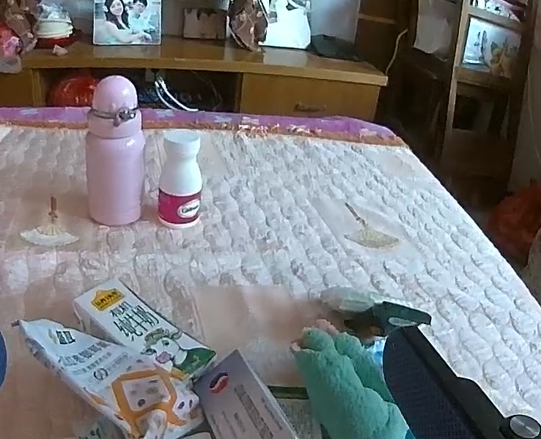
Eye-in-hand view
Operator: The point at (325,263) vs the point at (515,377): is the first one nearer the camera? Yes or no?
Robot: no
Operator: distance from camera to the point at (398,178)? Tell me briefly.
Robot: Its depth is about 83.5 cm.
Operator: Tell me the distance from the viewpoint to the point at (330,289). Tell me briefly.
Robot: Maybe 46.4 cm.
Operator: Need the farther of the point at (1,230) and the point at (405,372) from the camera. Tell me briefly.
Robot: Farther: the point at (1,230)
Operator: What's the as-the-crow-flies distance from the point at (405,372) to the point at (531,321)? Tell me briefly.
Robot: 52.8 cm
Operator: For this image, determine the depth of the point at (531,321). Tell me briefly.
Robot: The camera is 51.2 cm from the point at (531,321).
Operator: Using depth, how far is the point at (330,289) from the point at (1,230)? Tell me briefly.
Robot: My estimate is 37.3 cm.
